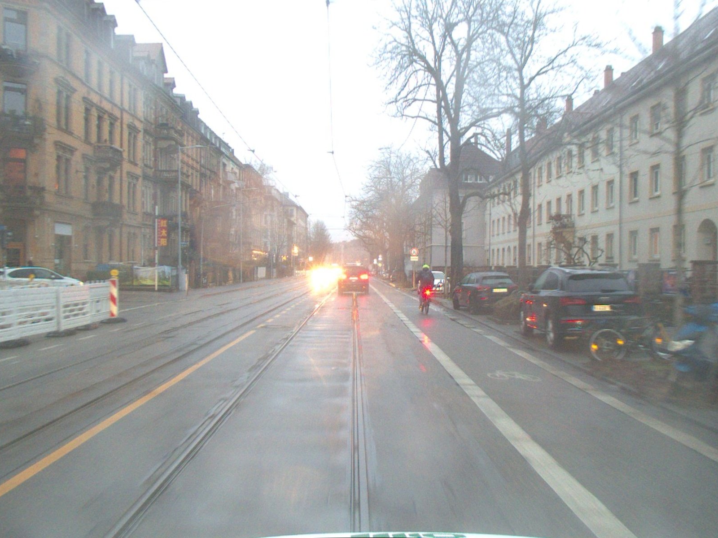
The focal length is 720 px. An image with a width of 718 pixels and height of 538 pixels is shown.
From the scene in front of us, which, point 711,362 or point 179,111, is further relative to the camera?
point 179,111

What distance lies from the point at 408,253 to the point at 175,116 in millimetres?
27259

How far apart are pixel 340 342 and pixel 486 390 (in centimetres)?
574

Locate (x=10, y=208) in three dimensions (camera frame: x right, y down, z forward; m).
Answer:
(-18.12, -3.00, 37.92)

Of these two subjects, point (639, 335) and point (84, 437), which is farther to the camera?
point (639, 335)

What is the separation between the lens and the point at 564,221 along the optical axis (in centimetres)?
5184

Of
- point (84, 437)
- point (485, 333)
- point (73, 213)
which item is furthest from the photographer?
point (73, 213)

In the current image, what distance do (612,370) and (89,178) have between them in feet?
138

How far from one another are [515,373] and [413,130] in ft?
148

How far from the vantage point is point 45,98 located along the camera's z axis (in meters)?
39.8

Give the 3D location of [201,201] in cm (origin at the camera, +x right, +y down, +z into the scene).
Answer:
(-1656, -682, 7660)

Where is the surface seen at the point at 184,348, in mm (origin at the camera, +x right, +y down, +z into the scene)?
(-3363, 1460, 14030)

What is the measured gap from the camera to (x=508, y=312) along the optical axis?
21.8 m

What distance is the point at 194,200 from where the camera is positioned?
240 feet

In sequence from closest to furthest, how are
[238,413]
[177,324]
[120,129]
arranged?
[238,413]
[177,324]
[120,129]

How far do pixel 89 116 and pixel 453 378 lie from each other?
139 feet

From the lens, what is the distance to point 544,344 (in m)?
16.2

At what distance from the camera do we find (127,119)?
5387 centimetres

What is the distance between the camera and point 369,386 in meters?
9.82

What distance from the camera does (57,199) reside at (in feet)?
135

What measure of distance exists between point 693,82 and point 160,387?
883 cm

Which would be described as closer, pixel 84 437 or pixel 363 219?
pixel 84 437

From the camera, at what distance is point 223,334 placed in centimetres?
1694
